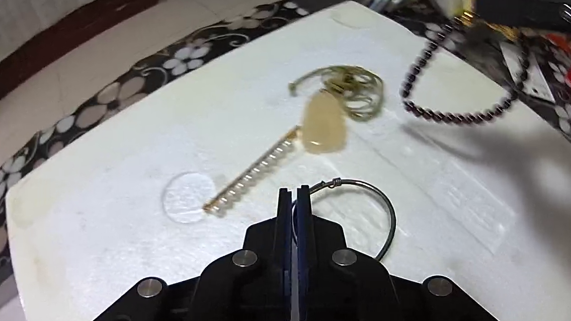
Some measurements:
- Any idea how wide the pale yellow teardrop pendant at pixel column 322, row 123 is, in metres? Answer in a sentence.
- Measured across, the pale yellow teardrop pendant at pixel column 322, row 123 comes to 0.024 metres.
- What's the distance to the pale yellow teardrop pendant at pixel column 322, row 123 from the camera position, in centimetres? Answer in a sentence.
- Measured from the camera, the pale yellow teardrop pendant at pixel column 322, row 123 is 16.3 centimetres away.
